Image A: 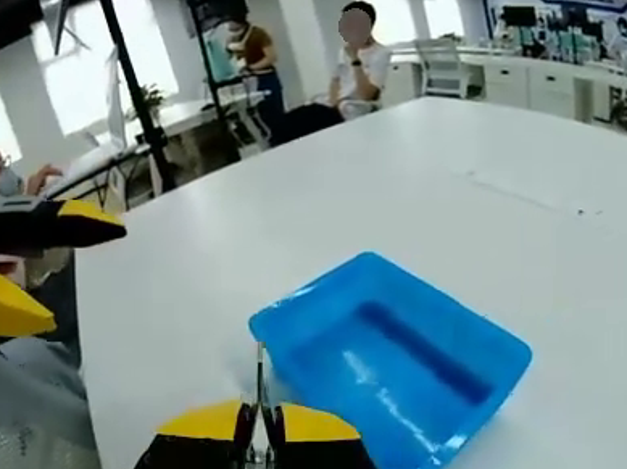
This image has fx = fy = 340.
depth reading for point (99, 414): 22.3 cm.
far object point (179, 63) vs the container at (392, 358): Point (179, 63).
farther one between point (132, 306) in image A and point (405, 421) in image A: Point (132, 306) in image A.
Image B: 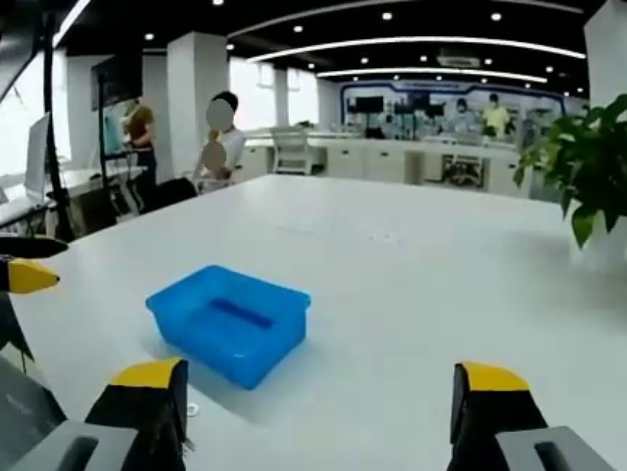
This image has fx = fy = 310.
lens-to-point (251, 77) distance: 514.2 cm.
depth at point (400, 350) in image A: 25.4 cm.
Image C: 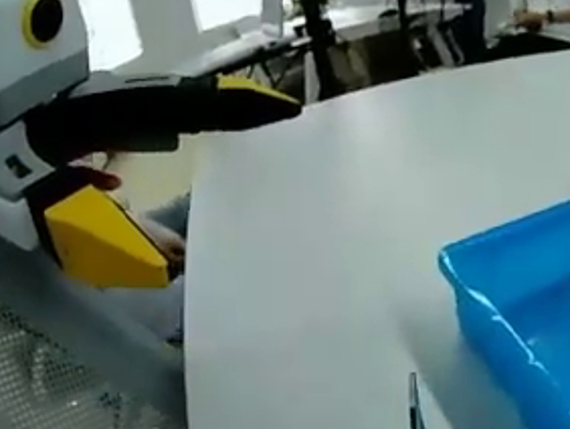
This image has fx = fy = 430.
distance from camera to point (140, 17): 376.6 cm.
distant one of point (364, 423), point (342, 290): Point (342, 290).
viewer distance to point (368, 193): 37.9 cm.
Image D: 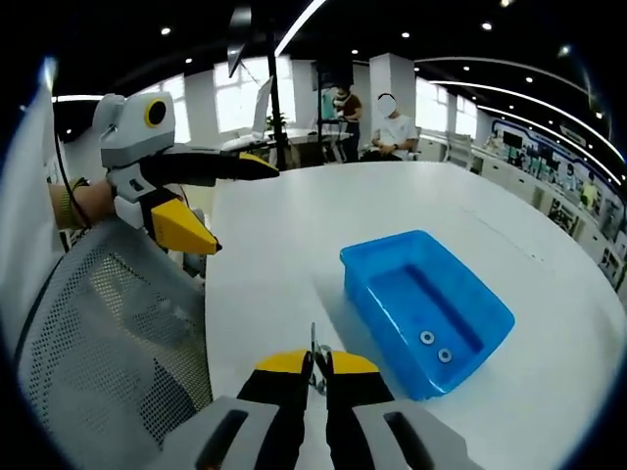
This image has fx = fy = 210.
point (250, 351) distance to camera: 17.3 cm.
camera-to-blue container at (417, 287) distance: 22.7 cm.
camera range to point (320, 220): 37.1 cm.
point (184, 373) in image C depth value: 26.0 cm.
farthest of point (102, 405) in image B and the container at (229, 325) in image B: The container at (229, 325) in image B.
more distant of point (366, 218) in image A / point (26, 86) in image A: Point (26, 86) in image A.
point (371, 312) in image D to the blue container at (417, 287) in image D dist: 8.9 cm.
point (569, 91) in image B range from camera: 350.3 cm.
